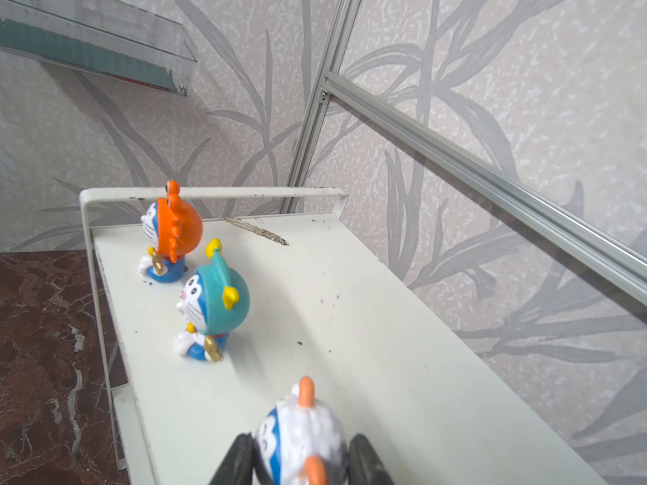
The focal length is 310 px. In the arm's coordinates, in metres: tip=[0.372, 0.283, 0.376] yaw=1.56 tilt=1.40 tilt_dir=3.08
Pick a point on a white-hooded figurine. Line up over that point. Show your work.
White-hooded figurine: at (300, 443)
Where the gripper would land: (293, 447)
Offset right in the image: about -0.002 m
Offset up in the image: about -0.004 m
Image right, in the arm's axes = (cos(yaw), sin(yaw)) = (cos(1.56), sin(1.56)) = (0.011, 1.000)
Image up, in the arm's axes = (-sin(yaw), cos(yaw)) = (-1.000, 0.011)
Move = offset right * image right + offset up * image up = -0.002 * (0.011, 1.000) + (-0.004) * (-1.000, 0.011) = (0.004, -0.002) m
Target = tip + move = (0.372, 0.283) + (0.004, -0.002) = (0.376, 0.281) m
Length of the move = sqrt(0.004^2 + (-0.002)^2) = 0.004 m
Lined up already (within 0.02 m)? 0.004 < 0.02, so yes
